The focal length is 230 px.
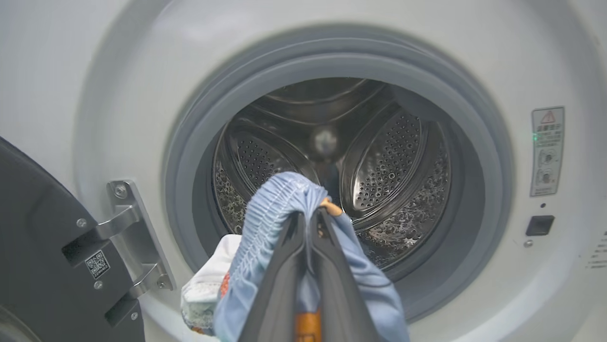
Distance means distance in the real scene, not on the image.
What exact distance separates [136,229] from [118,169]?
60mm

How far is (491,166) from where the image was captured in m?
0.193

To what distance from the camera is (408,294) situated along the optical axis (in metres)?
0.273

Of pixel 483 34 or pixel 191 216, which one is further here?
pixel 191 216

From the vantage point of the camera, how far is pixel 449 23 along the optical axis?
151 mm

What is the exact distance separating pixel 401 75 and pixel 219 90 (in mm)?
135

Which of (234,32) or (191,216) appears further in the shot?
(191,216)

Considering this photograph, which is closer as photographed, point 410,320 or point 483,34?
point 483,34

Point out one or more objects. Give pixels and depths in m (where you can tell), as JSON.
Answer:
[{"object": "washing machine door", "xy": [37, 228]}, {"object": "metal hinge", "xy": [128, 228]}, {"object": "warning label", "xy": [548, 151], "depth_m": 0.184}, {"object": "clothes", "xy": [280, 204]}, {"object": "small QR sticker", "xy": [96, 264]}]

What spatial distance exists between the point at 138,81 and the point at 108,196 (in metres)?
0.109

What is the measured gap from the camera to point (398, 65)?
0.534 feet

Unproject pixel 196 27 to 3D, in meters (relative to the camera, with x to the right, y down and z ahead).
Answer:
(-0.075, -0.096, 0.159)

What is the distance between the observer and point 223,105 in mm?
179

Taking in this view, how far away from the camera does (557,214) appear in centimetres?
20.6

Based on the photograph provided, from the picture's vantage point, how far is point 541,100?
169 mm

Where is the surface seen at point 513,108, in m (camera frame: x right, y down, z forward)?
(0.164, -0.044, 0.174)

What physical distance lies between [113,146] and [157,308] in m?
0.210

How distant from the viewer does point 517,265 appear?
0.762 feet
